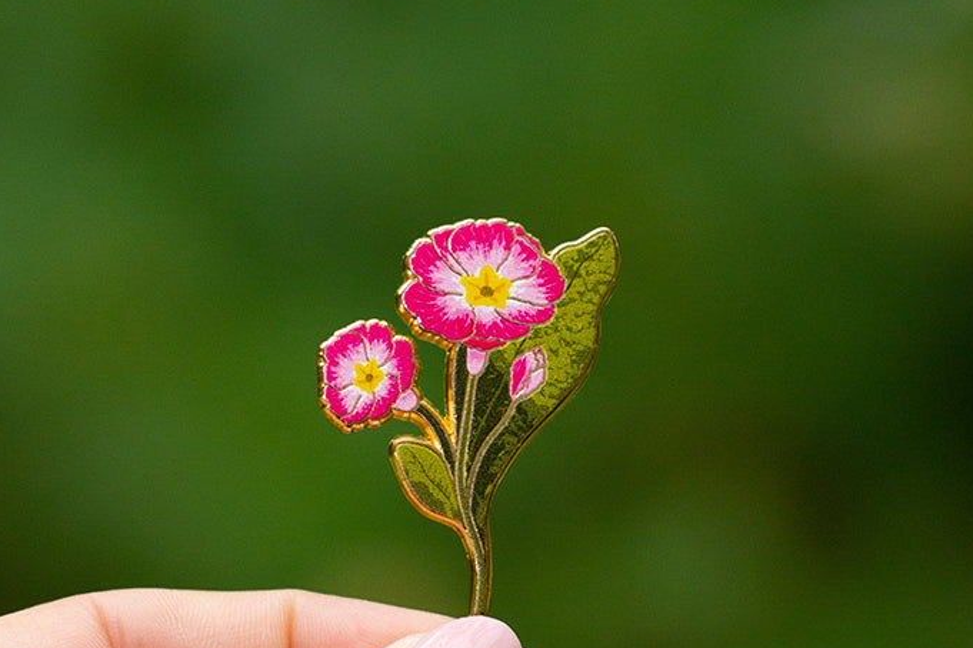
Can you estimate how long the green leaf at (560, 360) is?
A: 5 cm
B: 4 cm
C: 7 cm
B
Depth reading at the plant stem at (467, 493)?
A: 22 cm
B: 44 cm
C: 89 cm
A
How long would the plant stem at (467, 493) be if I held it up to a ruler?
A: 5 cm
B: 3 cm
B
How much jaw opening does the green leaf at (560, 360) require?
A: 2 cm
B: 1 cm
B
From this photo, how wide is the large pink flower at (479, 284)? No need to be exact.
2 cm.
